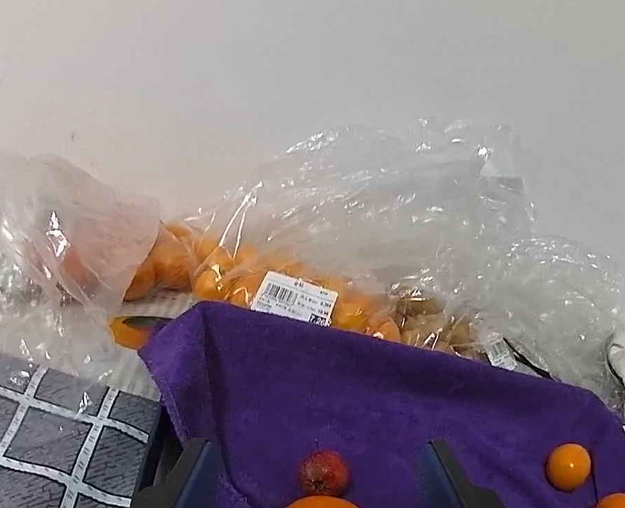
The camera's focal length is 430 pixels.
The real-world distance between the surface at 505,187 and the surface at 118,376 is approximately 386 mm.
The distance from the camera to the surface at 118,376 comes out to 216 mm.
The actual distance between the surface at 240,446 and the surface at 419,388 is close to 131 mm.
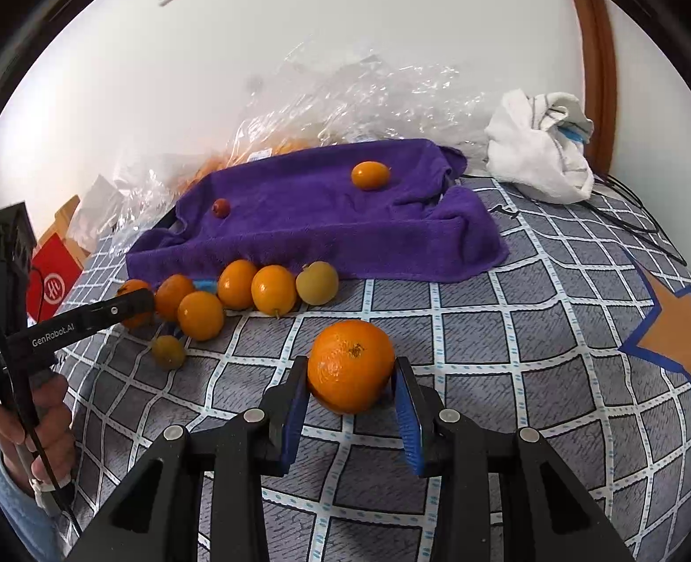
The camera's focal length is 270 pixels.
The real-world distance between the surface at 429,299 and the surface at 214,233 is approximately 237 mm.
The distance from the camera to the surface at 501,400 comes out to 105 mm.
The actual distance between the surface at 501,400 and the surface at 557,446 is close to 38 mm.
